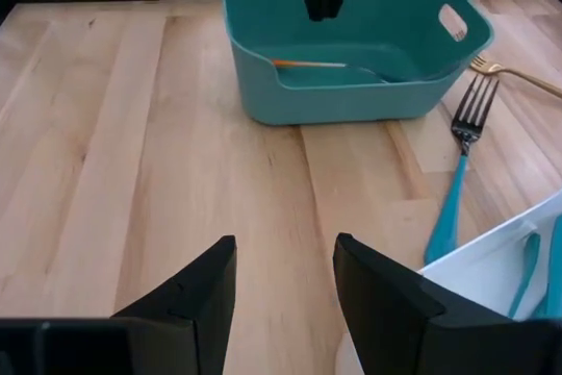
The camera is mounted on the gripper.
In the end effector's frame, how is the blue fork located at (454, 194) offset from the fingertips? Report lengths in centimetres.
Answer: 14.1 centimetres right / 3.8 centimetres down / 14.5 centimetres forward.
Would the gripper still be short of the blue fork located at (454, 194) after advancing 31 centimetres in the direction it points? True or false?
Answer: false
